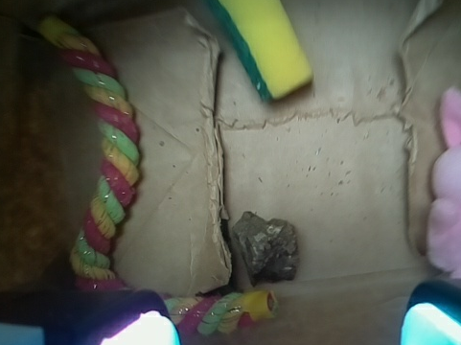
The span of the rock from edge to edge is 3.2 centimetres.
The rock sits 16.1 centimetres from the camera.
